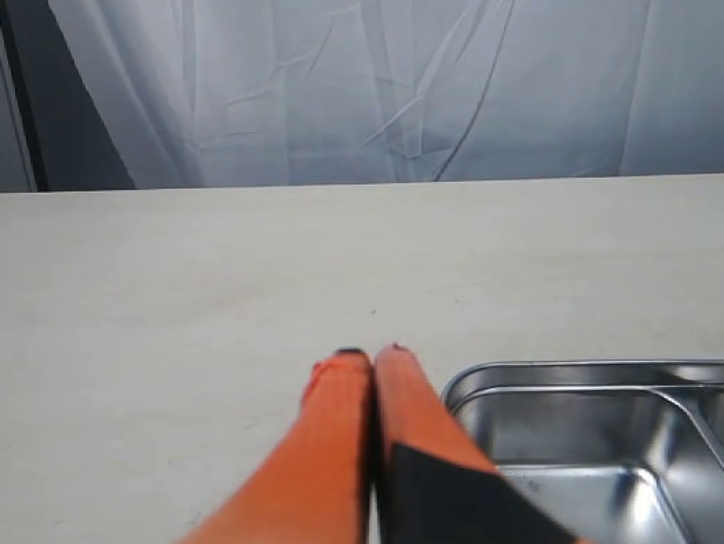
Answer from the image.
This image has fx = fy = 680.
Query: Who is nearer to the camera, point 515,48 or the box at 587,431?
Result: The box at 587,431.
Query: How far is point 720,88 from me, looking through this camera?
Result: 76.1 cm.
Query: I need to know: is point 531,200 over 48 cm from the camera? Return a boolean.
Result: True
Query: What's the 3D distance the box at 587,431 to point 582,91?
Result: 50.3 cm.
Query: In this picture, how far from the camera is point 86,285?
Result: 52.1 cm.
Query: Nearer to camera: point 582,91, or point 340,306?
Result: Point 340,306.
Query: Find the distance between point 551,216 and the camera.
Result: 63.2 cm.
